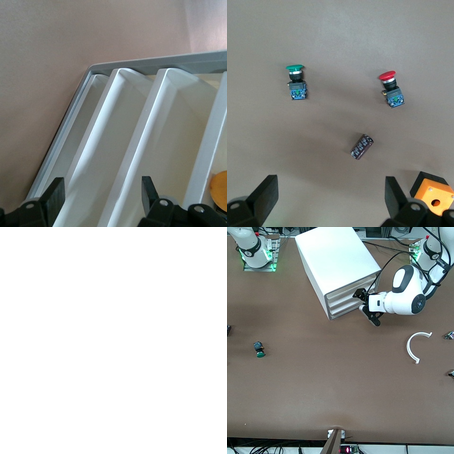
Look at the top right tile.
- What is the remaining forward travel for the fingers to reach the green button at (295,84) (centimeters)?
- About 26.9 cm along the axis.
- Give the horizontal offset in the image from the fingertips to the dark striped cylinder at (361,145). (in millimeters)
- It's 55 mm to the right.
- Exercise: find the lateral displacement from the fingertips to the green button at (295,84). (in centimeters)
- Looks like 10.0 cm to the left.
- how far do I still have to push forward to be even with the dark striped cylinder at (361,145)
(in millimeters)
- About 289 mm, forward only.
